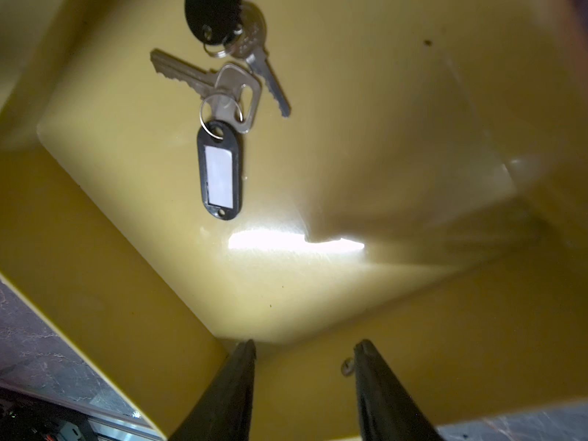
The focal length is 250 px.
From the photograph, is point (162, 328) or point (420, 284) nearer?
point (420, 284)

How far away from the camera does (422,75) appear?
9.2 cm

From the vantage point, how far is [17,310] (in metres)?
0.262

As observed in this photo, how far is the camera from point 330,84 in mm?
103

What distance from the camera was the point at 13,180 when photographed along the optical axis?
0.132 meters

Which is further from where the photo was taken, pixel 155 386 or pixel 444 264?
pixel 155 386

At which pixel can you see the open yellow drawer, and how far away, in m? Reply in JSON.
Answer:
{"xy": [373, 152], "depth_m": 0.108}

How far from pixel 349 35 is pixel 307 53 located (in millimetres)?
17

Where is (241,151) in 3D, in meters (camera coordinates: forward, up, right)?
(0.119, 0.031, -0.025)

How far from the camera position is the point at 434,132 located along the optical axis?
9.8cm

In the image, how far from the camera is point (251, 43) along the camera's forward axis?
99mm

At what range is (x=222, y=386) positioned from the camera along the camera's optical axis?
7.3 cm

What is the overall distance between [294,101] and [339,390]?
12.5 centimetres

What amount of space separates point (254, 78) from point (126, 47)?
0.203 ft

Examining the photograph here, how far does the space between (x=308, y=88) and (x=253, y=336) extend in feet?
0.478

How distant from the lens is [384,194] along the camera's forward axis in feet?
0.368

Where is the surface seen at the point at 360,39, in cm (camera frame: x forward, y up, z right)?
(9.4, 6.6, 2.6)

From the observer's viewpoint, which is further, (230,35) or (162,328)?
(162,328)
